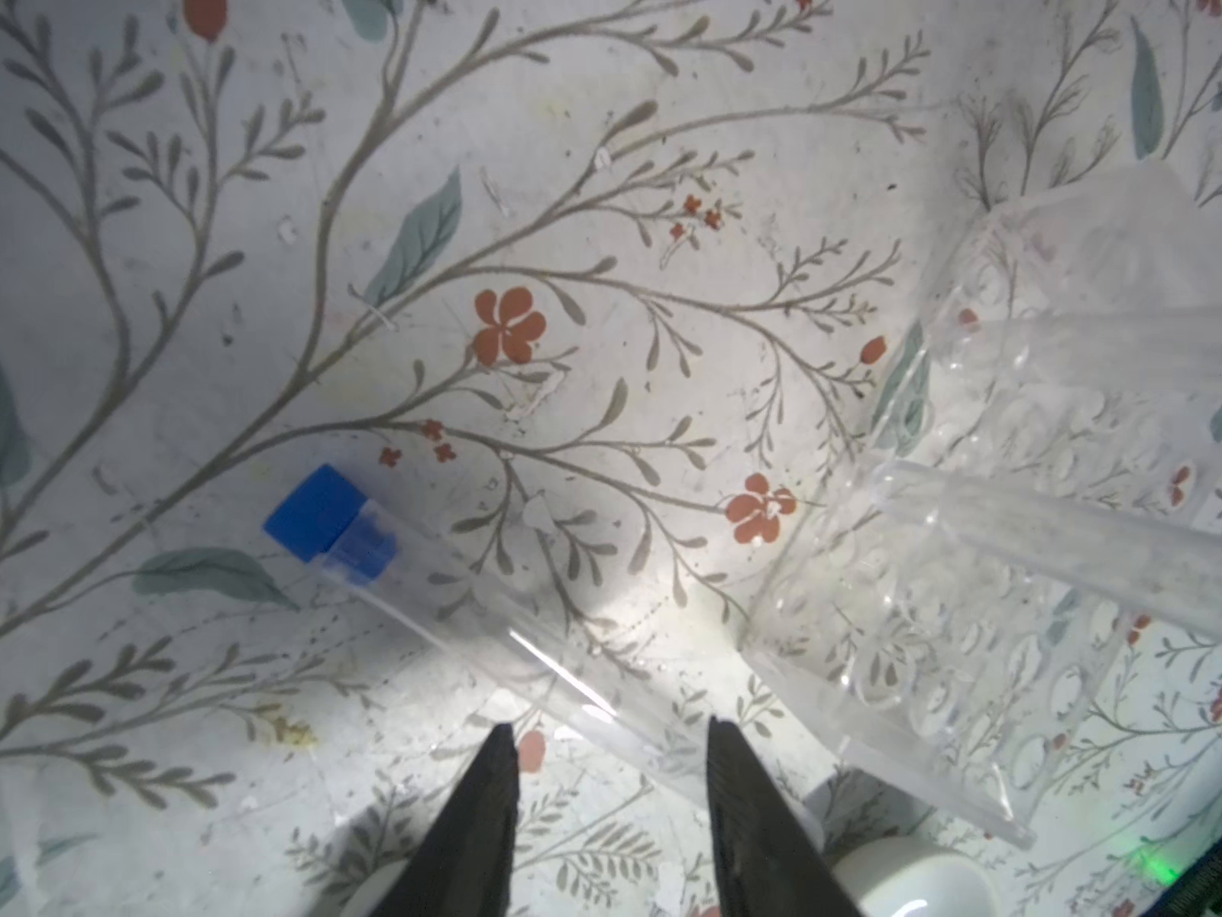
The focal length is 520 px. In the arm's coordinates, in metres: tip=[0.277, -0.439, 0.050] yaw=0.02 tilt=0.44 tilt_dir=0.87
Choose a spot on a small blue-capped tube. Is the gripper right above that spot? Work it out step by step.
Small blue-capped tube: at (473, 628)
Where the gripper would land: (566, 665)
Error right in the image ≈ -0.021 m
Error up in the image ≈ 0.011 m
Image right, in the arm's axes = (cos(yaw), sin(yaw)) = (cos(0.02), sin(0.02)) = (1.000, 0.020)
Image up, in the arm's axes = (-sin(yaw), cos(yaw)) = (-0.020, 1.000)
Move = error right × image right + error up × image up = -0.021 × (1.000, 0.020) + 0.011 × (-0.020, 1.000) = (-0.021, 0.011) m
New position = tip + move = (0.277, -0.439) + (-0.021, 0.011) = (0.256, -0.428) m
Length of the move = √((-0.021)² + 0.011²) = 0.024 m
Lined up (within 0.02 m)? 0.024 ≥ 0.02, so no
